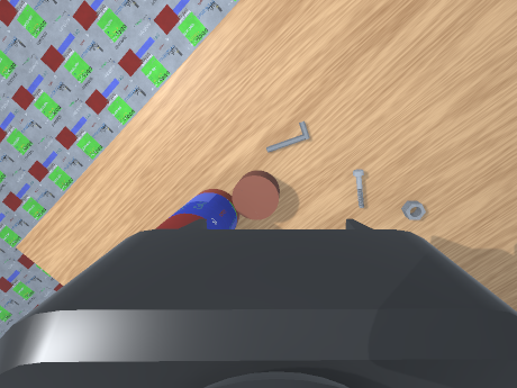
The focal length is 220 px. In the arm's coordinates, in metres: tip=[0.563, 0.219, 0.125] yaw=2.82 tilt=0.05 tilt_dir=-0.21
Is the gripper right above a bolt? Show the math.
Bolt: at (359, 186)
Going straight down, the gripper lands at: (282, 175)
Error right in the image ≈ 0.086 m
Error up in the image ≈ -0.009 m
Image right, in the arm's axes = (cos(yaw), sin(yaw)) = (cos(2.82), sin(2.82)) = (-0.949, 0.316)
Image up, in the arm's axes = (-sin(yaw), cos(yaw)) = (-0.316, -0.949)
Move = error right * image right + error up * image up = 0.086 * (-0.949, 0.316) + (-0.009) * (-0.316, -0.949) = (-0.079, 0.036) m
New position = tip + move = (0.563, 0.219) + (-0.079, 0.036) = (0.484, 0.255) m
Length of the move = sqrt((-0.079)^2 + 0.036^2) = 0.087 m
Lined up (within 0.02 m)? 0.087 >= 0.02, so no
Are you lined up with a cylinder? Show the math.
Cylinder: at (256, 195)
Going straight down, the gripper lands at: (282, 175)
Error right in the image ≈ -0.025 m
Error up in the image ≈ -0.016 m
Image right, in the arm's axes = (cos(yaw), sin(yaw)) = (cos(2.82), sin(2.82)) = (-0.949, 0.316)
Image up, in the arm's axes = (-sin(yaw), cos(yaw)) = (-0.316, -0.949)
Move = error right * image right + error up * image up = -0.025 * (-0.949, 0.316) + (-0.016) * (-0.316, -0.949) = (0.029, 0.007) m
New position = tip + move = (0.563, 0.219) + (0.029, 0.007) = (0.592, 0.226) m
Length of the move = sqrt(0.029^2 + 0.007^2) = 0.030 m
Lined up (within 0.02 m)? 0.030 >= 0.02, so no
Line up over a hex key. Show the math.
Hex key: at (291, 141)
Going straight down, the gripper lands at: (282, 175)
Error right in the image ≈ 0.011 m
Error up in the image ≈ 0.040 m
Image right, in the arm's axes = (cos(yaw), sin(yaw)) = (cos(2.82), sin(2.82)) = (-0.949, 0.316)
Image up, in the arm's axes = (-sin(yaw), cos(yaw)) = (-0.316, -0.949)
Move = error right * image right + error up * image up = 0.011 * (-0.949, 0.316) + 0.040 * (-0.316, -0.949) = (-0.023, -0.034) m
New position = tip + move = (0.563, 0.219) + (-0.023, -0.034) = (0.540, 0.185) m
Length of the move = sqrt((-0.023)^2 + (-0.034)^2) = 0.041 m
Already lined up (within 0.02 m)? 0.041 >= 0.02, so no
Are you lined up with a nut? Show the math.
Nut: at (416, 211)
Going straight down, the gripper lands at: (282, 175)
Error right in the image ≈ 0.157 m
Error up in the image ≈ -0.041 m
Image right, in the arm's axes = (cos(yaw), sin(yaw)) = (cos(2.82), sin(2.82)) = (-0.949, 0.316)
Image up, in the arm's axes = (-sin(yaw), cos(yaw)) = (-0.316, -0.949)
Move = error right * image right + error up * image up = 0.157 * (-0.949, 0.316) + (-0.041) * (-0.316, -0.949) = (-0.136, 0.089) m
New position = tip + move = (0.563, 0.219) + (-0.136, 0.089) = (0.427, 0.308) m
Length of the move = sqrt((-0.136)^2 + 0.089^2) = 0.163 m
Lined up (within 0.02 m)? 0.163 >= 0.02, so no
